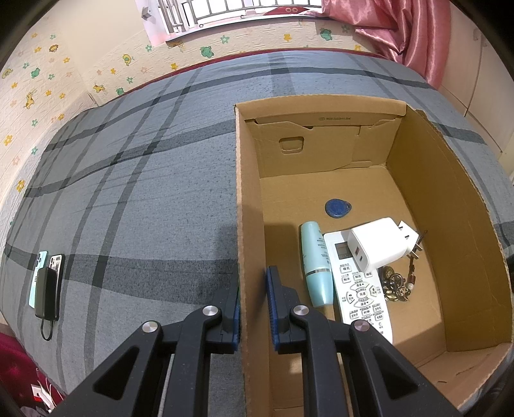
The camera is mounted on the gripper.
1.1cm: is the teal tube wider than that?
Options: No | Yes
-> Yes
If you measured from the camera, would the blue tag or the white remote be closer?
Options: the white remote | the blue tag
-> the white remote
